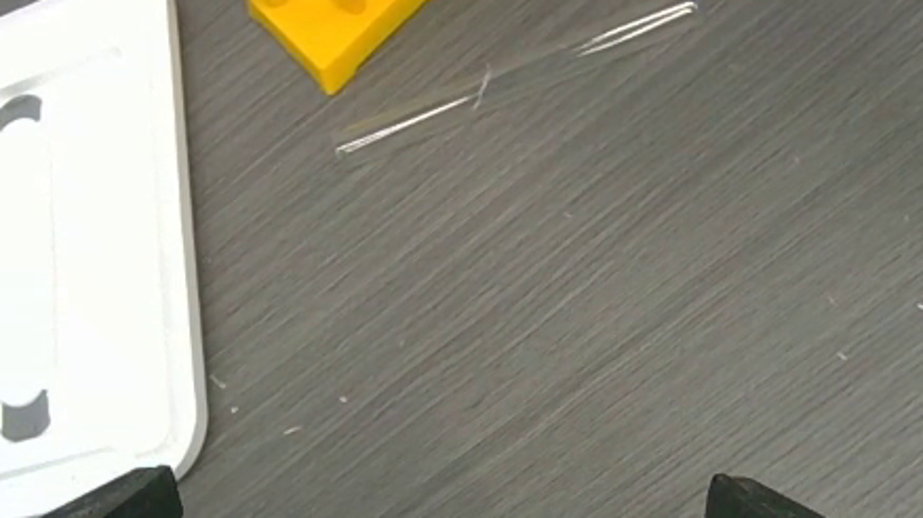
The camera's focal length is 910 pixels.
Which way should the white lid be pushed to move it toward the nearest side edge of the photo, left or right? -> left
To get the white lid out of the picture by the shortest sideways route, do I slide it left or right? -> left
